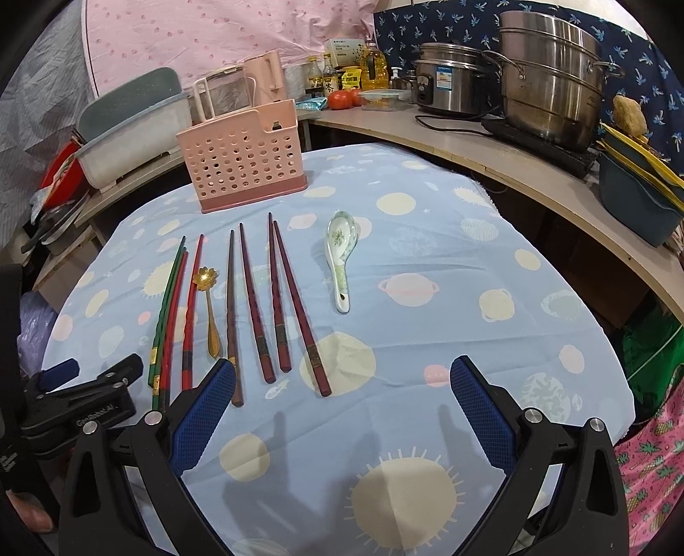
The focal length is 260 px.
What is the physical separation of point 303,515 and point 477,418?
0.372 ft

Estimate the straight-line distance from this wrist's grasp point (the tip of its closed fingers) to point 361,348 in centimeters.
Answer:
6.2

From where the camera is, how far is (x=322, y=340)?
0.198 meters

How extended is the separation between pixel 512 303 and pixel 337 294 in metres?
0.158

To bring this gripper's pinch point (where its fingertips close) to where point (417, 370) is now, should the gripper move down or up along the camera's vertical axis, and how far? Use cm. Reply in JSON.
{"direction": "down", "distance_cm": 2.0}

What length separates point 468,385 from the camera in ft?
0.301

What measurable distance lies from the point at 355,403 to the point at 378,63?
1096 millimetres

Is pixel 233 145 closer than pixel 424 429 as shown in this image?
No

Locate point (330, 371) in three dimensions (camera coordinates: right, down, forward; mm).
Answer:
(-9, 58, 178)

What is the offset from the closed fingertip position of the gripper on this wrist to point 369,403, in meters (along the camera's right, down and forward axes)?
(0.015, 0.038, 0.030)

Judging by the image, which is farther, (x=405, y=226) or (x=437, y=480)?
(x=405, y=226)

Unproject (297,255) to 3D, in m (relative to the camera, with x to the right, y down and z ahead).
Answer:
(-0.049, -0.034, 0.275)

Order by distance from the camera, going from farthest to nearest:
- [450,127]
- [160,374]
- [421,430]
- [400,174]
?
[450,127], [400,174], [160,374], [421,430]

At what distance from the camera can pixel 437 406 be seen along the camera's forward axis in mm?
152

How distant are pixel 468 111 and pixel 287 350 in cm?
84.2

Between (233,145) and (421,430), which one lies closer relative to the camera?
(421,430)

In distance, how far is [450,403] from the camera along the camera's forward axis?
0.499ft

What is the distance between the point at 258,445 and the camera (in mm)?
142

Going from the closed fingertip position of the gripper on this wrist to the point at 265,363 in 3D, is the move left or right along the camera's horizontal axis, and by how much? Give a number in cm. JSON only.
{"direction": "left", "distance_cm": 5.9}

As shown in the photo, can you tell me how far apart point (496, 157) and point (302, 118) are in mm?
557

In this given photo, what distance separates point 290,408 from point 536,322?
211mm

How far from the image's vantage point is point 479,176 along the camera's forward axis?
39.5cm

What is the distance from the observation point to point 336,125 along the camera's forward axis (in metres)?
0.634

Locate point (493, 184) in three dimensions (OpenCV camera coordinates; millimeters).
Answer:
(258, -180, 382)

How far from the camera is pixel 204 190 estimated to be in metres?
0.362

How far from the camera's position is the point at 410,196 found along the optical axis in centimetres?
34.5

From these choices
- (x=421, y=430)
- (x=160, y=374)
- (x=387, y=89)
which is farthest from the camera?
(x=387, y=89)
